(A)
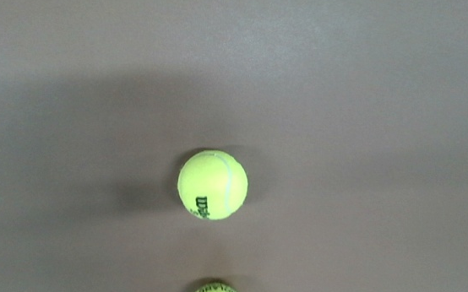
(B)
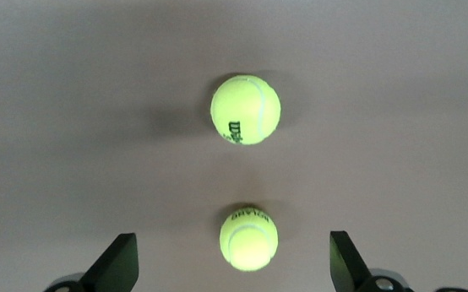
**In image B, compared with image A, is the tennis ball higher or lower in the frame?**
higher

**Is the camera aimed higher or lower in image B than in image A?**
lower

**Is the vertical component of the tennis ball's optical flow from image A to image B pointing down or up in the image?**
up

